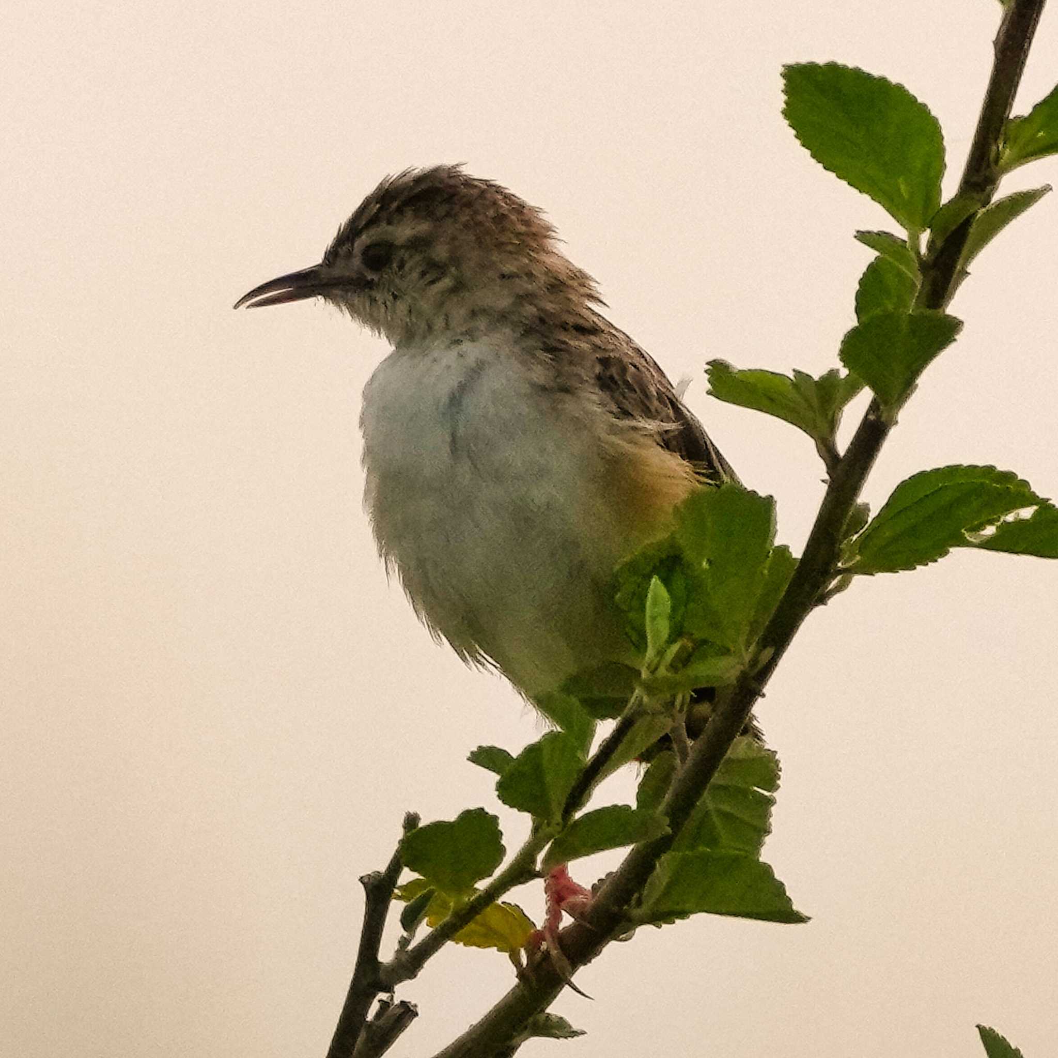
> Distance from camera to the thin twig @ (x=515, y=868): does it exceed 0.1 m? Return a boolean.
True
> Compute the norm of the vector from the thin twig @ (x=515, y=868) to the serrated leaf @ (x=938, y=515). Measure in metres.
0.075
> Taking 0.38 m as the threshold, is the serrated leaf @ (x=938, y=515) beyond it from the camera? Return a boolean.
False
